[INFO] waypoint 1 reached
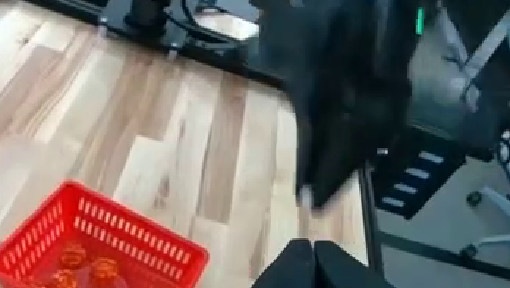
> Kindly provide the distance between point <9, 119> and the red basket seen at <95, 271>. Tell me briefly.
Around 22.3 cm.
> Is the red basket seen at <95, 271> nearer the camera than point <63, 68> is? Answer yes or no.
yes
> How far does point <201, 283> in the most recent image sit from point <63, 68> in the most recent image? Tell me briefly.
I get 35.4 cm.
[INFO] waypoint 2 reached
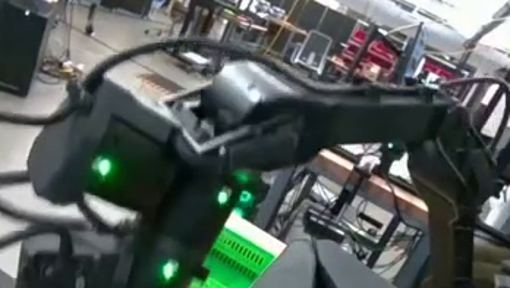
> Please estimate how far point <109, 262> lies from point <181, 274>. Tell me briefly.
Best guess: 4.6 cm.
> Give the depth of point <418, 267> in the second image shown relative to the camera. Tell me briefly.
I'd estimate 168.1 cm.
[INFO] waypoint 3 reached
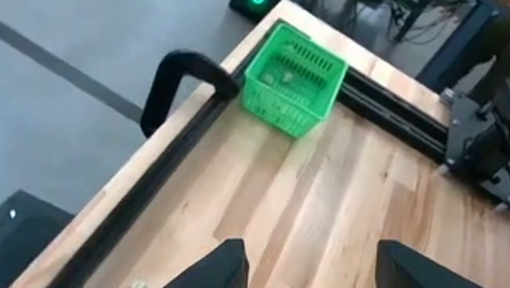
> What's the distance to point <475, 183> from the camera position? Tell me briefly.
About 69.0 cm from the camera.
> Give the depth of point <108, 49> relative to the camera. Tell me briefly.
Approximately 187.1 cm.
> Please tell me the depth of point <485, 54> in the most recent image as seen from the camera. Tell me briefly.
Roughly 171.0 cm from the viewpoint.
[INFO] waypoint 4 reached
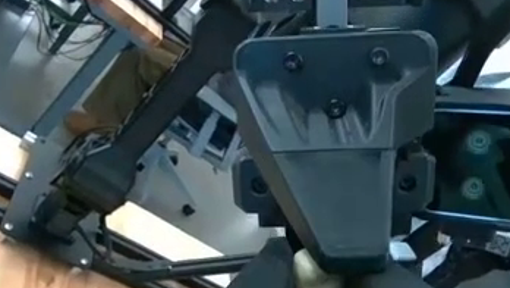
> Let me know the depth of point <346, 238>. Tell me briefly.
Approximately 9.2 cm.
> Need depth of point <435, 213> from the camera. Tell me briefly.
That's 19.1 cm.
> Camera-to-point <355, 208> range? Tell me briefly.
Point <355, 208> sits about 9.9 cm away.
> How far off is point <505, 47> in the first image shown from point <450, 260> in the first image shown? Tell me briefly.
That's roughly 150.0 cm.
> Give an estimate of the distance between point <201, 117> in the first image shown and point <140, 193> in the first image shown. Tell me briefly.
Just about 16.9 cm.
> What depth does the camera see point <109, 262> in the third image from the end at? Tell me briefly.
The camera is 29.9 cm from point <109, 262> in the third image from the end.
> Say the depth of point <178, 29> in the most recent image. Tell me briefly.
Roughly 172.4 cm from the viewpoint.
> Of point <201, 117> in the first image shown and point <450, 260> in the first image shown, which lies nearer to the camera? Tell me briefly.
Point <201, 117> in the first image shown is nearer.
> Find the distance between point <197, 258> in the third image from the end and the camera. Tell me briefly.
The camera is 31.1 cm from point <197, 258> in the third image from the end.
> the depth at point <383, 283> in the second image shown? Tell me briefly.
7.8 cm, roughly.
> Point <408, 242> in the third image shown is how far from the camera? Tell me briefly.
It's roughly 57.2 cm from the lens.
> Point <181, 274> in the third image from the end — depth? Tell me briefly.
That's 30.6 cm.
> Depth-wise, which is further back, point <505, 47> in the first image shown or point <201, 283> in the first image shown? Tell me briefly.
Point <505, 47> in the first image shown.
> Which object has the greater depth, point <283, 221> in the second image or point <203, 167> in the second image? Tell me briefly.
Point <283, 221> in the second image sits farther back.
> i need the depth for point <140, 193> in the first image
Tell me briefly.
Approximately 53.7 cm.
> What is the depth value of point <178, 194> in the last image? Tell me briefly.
Roughly 256.1 cm from the viewpoint.
